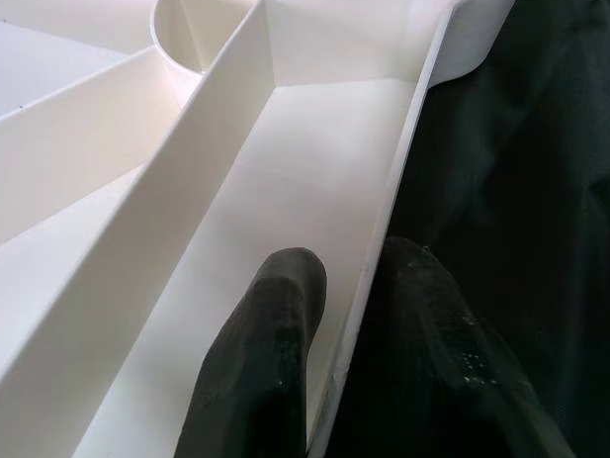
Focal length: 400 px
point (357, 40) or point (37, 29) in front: point (357, 40)
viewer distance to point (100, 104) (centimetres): 13.6
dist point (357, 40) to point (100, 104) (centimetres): 9.6
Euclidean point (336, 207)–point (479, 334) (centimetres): 8.3
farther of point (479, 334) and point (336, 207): point (336, 207)
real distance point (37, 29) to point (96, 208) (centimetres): 12.1
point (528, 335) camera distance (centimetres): 10.5
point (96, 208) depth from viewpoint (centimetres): 14.6
